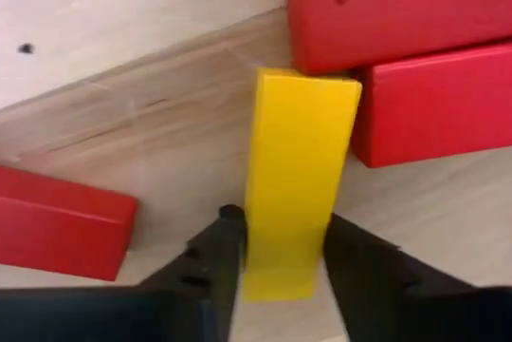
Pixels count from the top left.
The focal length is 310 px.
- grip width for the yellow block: 2.3cm
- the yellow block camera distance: 7.8cm
